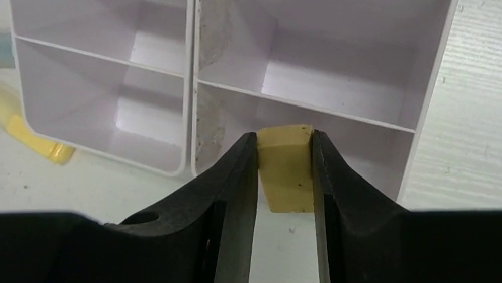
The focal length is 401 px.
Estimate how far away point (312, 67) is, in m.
0.250
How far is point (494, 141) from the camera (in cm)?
23.0
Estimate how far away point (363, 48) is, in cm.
24.4
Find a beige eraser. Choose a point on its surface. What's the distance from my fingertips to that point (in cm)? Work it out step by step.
Where the fingertips would meet: pixel (286, 142), depth ≈ 14.9 cm
Beige eraser: pixel (285, 166), depth ≈ 14.5 cm
Ahead = object depth - fingertip depth = 14.5 - 14.9 = -0.4 cm
Right of the fingertips ≈ 0.0 cm
Down from the fingertips ≈ 0.8 cm
Distance = √(ahead² + right² + down²) = √((-0.4)² + 0.0² + 0.8²) = 0.9 cm
